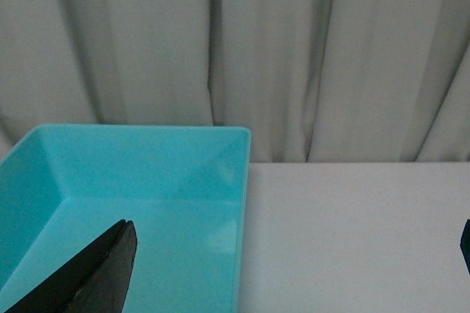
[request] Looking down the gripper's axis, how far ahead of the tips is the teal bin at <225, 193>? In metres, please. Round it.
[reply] 0.30 m
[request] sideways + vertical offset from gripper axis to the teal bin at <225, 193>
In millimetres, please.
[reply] 44 mm left, then 222 mm down
